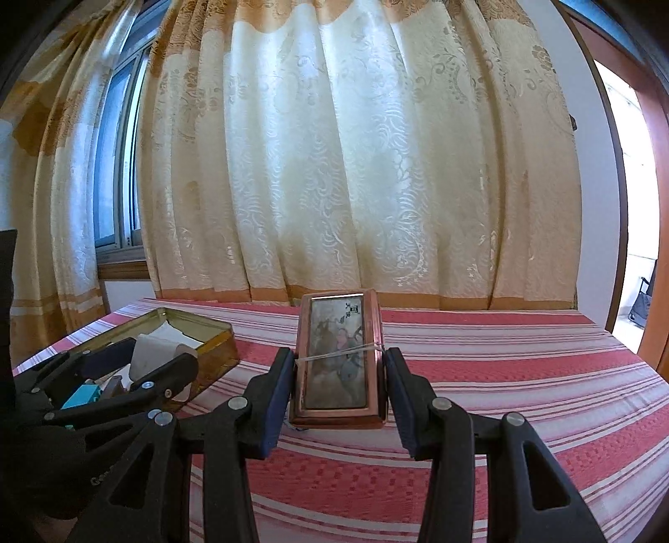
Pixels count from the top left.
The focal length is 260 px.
How wide do my fingers need to spread to hold the copper-framed box at x=340, y=391? A rough figure will do.
Answer:
39mm
What's the depth of the copper-framed box at x=340, y=391 in this frame? A rough figure will do.
Answer:
104mm
